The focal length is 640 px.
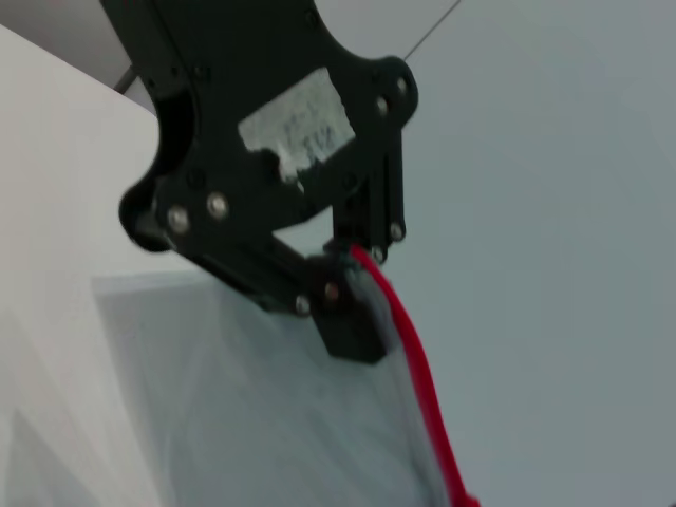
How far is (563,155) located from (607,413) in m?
0.170

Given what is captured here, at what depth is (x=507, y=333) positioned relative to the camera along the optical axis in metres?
0.415

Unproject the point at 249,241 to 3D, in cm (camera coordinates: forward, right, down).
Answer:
(14.9, -2.2, -0.3)

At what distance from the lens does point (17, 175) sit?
0.525 meters

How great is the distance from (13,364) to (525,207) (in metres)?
0.346

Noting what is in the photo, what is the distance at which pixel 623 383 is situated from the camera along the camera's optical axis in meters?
0.358

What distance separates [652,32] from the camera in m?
0.416

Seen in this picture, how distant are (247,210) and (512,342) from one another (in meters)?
0.300

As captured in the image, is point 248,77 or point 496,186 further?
point 496,186

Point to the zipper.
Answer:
(419, 376)

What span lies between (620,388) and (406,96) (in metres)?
0.257

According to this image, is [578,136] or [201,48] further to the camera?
[578,136]

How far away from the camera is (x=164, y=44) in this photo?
0.140 metres

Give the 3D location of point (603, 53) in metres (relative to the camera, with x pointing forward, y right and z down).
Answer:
(0.435, 0.174, -0.136)

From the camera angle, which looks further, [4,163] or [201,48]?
[4,163]

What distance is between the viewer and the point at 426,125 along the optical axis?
521 millimetres

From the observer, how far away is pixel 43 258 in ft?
1.579

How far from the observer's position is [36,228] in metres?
0.499
